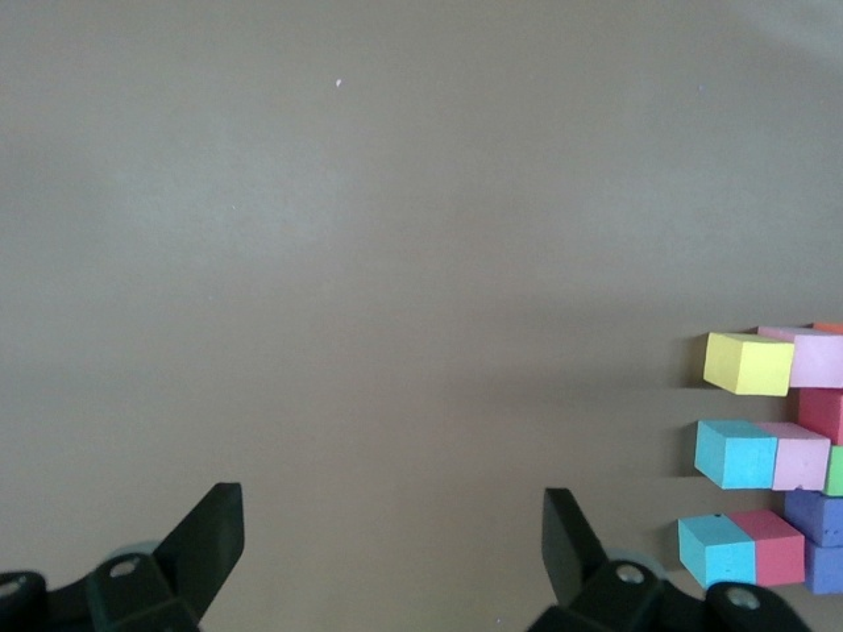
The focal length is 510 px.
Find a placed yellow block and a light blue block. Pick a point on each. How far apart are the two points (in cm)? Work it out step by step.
Placed yellow block: pixel (744, 362), depth ≈ 54.7 cm
Light blue block: pixel (735, 453), depth ≈ 57.3 cm
Gap in the image plane ≈ 10.5 cm
Depth gap = 57.3 - 54.7 = 2.6 cm
Straight-line distance = √(gap in the image plane² + depth gap²) = √(10.5² + 2.6²) = 10.8 cm
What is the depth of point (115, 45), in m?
0.55
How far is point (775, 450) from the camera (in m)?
0.57
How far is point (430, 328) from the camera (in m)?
0.60
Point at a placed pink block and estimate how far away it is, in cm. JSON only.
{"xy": [818, 354], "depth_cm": 55.5}
